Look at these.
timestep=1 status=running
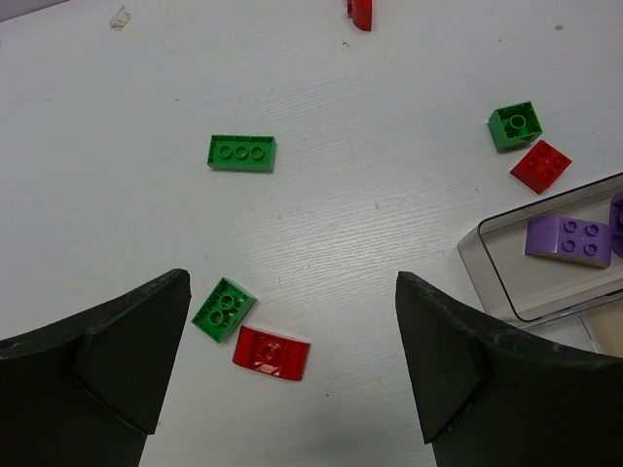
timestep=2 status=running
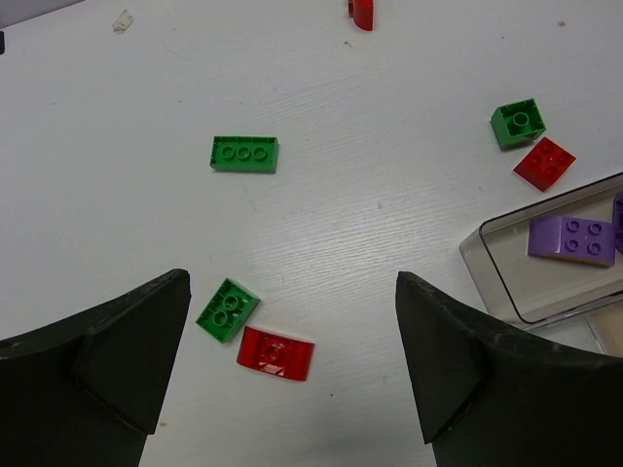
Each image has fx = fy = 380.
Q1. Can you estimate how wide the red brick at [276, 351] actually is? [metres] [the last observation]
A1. 0.033

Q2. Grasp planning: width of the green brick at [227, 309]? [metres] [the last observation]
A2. 0.036

